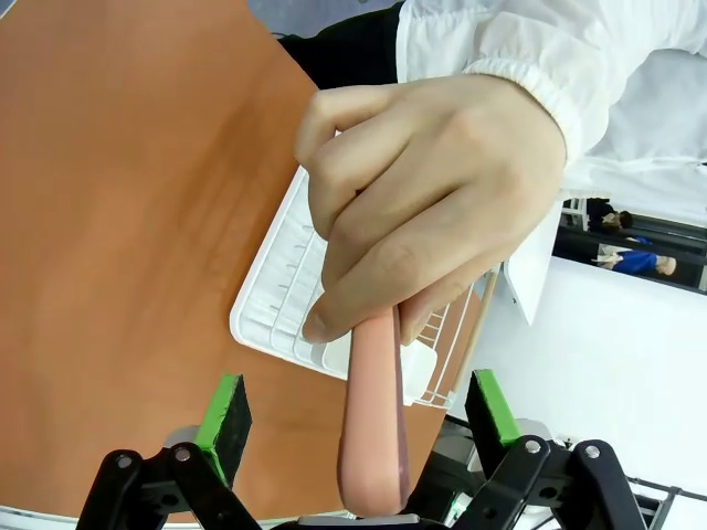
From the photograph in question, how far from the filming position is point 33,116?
23.7 centimetres

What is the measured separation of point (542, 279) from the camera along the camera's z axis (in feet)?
4.84

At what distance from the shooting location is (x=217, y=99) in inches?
14.82

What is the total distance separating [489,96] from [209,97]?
0.31 meters

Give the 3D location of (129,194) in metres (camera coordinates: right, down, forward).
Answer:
(-0.205, -0.071, 0.327)

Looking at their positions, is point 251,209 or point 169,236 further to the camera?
point 251,209

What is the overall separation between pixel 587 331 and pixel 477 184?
1.58 metres

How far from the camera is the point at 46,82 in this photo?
238 millimetres

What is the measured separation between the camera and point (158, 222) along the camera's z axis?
0.36m

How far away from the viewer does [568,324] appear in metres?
1.46

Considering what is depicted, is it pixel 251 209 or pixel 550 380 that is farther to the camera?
pixel 550 380

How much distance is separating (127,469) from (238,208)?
1.220ft

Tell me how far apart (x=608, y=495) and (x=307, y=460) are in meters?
0.60

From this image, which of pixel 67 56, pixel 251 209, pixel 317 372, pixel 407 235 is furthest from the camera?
pixel 317 372

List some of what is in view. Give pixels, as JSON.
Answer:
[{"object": "roller", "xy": [373, 419]}]

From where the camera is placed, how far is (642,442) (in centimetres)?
115.1

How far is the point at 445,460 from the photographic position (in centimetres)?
200.3

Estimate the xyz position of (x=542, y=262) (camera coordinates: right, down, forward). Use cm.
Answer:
(72.2, -3.5, 140.6)
